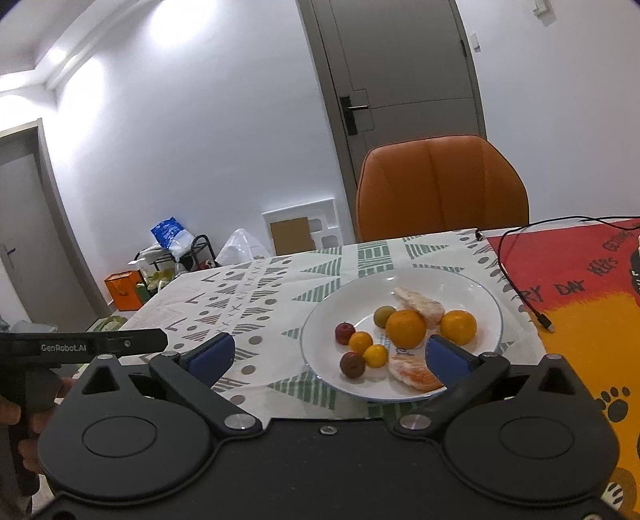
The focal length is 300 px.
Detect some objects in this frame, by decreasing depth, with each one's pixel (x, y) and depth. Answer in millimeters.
1. orange box: [121, 286], 2148 mm
2. blue plastic bag: [169, 233], 1848 mm
3. white plastic bag: [241, 247], 1745 mm
4. gray door: [400, 71], 1372 mm
5. brown leather chair: [433, 185], 763 mm
6. white plate: [355, 303], 367 mm
7. green olive: [381, 315], 329 mm
8. dark red fruit: [343, 331], 322 mm
9. orange fruit: [359, 342], 298 mm
10. orange fruit: [407, 329], 284 mm
11. orange fruit: [375, 356], 275 mm
12. dark red fruit: [352, 364], 271 mm
13. black USB cable: [543, 321], 269 mm
14. orange fruit: [459, 327], 264 mm
15. cooked chicken piece: [413, 371], 238 mm

